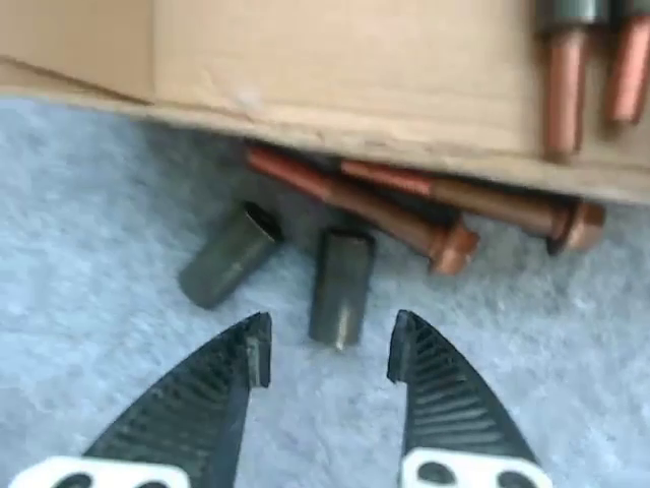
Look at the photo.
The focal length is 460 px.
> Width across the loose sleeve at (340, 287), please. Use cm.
1.8 centimetres
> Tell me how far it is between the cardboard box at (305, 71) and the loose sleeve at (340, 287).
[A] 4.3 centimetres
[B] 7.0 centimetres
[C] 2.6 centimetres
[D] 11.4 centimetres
B
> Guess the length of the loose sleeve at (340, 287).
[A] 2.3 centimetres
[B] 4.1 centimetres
B
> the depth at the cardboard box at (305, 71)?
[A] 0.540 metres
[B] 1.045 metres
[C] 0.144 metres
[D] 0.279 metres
C
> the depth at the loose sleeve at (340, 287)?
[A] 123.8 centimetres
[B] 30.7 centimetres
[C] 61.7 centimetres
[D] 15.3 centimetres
D
